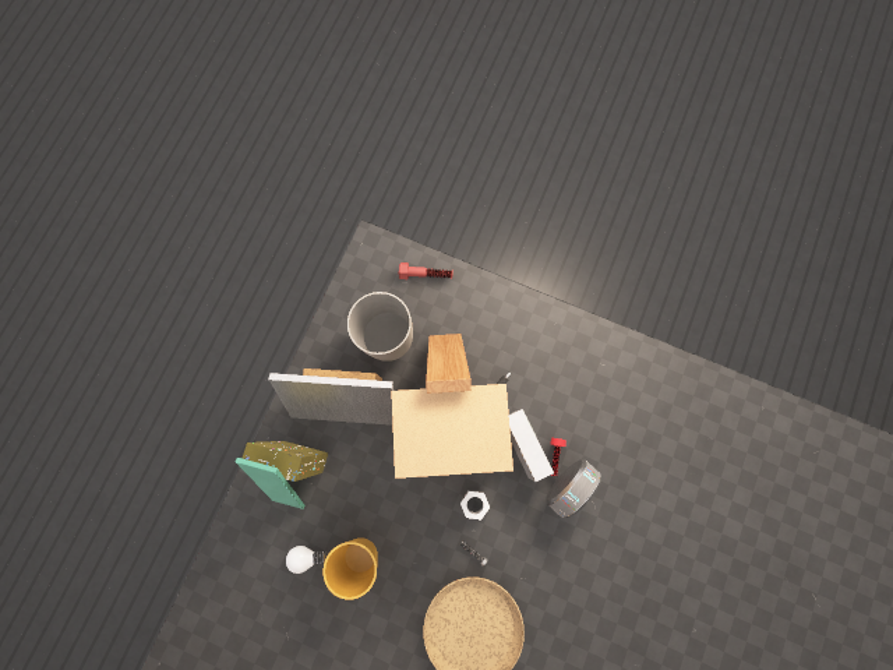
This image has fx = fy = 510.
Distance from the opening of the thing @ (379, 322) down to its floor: 4 inches
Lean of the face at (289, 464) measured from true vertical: 89°
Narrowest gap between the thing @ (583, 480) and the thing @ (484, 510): 3 inches
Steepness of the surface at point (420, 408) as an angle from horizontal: 0°
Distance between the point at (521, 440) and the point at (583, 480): 4 inches
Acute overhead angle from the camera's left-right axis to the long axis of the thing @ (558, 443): 80°
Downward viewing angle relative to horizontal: 79°
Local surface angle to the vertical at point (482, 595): 90°
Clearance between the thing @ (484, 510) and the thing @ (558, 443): 4 inches
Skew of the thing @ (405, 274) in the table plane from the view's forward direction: 84°
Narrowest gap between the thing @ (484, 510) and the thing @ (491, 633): 3 inches
